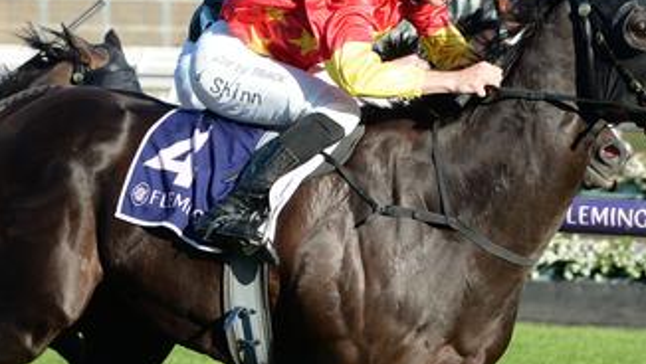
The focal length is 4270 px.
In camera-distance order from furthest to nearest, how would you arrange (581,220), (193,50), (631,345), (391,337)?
(631,345)
(581,220)
(193,50)
(391,337)

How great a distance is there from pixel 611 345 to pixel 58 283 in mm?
15141

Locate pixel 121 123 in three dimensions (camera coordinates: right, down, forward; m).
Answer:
(-0.56, -0.16, 11.89)

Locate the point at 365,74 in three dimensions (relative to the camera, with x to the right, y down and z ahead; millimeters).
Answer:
(105, -267, 10571)

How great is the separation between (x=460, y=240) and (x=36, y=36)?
15.5 ft

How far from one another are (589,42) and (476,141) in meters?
0.42

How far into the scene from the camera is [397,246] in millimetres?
10848

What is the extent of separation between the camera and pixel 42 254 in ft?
38.2

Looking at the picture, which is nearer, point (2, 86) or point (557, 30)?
point (557, 30)

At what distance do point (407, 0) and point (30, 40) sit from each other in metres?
4.10

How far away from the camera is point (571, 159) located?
35.8 ft

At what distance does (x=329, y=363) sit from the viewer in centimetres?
1077

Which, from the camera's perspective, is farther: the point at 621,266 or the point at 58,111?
the point at 621,266

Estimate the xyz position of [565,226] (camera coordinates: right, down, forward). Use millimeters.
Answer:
(867, 159, 15259)

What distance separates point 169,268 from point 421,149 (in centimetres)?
77

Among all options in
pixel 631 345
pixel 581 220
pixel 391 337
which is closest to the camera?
pixel 391 337

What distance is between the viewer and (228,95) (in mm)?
11416

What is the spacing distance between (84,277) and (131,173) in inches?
13.7

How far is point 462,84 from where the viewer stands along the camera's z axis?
10.8 m

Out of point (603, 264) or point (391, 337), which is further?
point (603, 264)

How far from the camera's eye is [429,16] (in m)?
11.7

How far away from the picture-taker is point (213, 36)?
11.7 metres

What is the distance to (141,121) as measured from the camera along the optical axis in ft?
38.9
